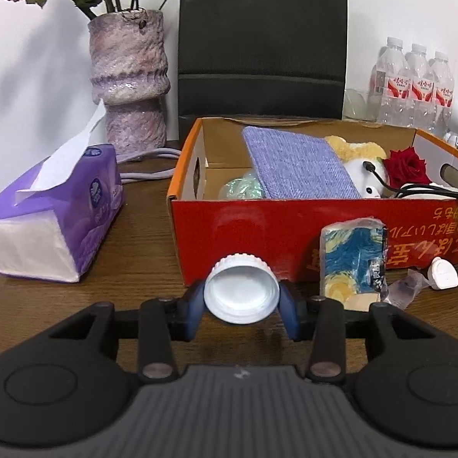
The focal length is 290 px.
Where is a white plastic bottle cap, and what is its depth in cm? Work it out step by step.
Position in the image: (241, 292)
Opposite edges: (241, 254), (241, 324)
Apparent size = 324 - 254 = 70 px
True size ≈ 3.5 cm
Depth = focal length × true size / apparent size = 290 × 3.5 / 70 = 14.5 cm
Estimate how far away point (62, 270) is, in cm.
18.9
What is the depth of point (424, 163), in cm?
27.9
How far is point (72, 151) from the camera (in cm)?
18.8
